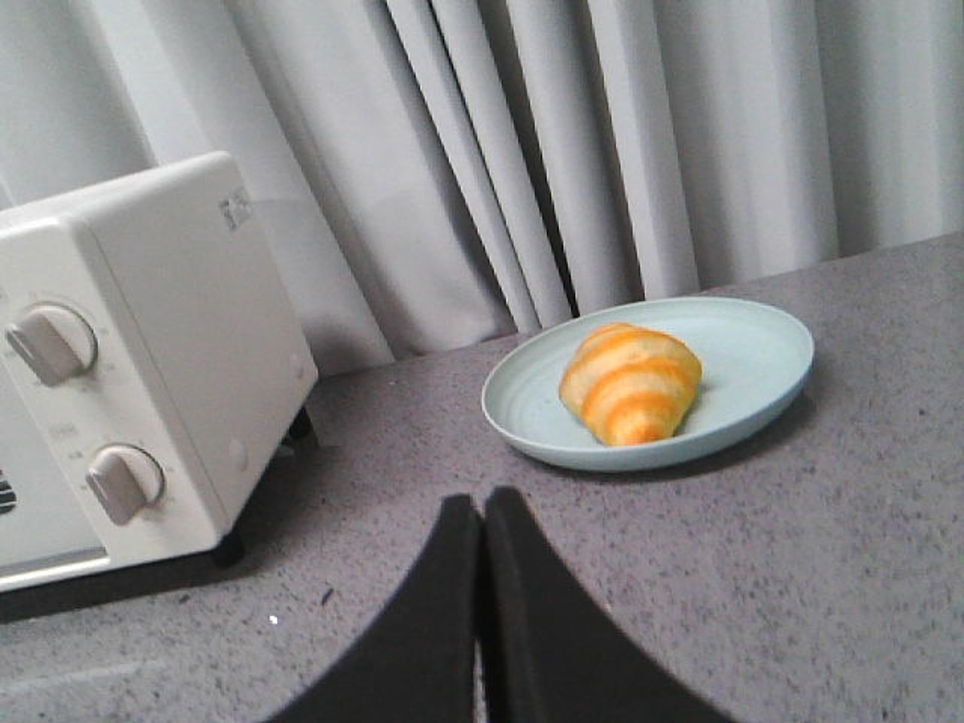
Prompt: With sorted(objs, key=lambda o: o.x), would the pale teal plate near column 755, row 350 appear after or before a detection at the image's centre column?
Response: After

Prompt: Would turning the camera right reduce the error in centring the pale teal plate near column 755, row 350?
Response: Yes

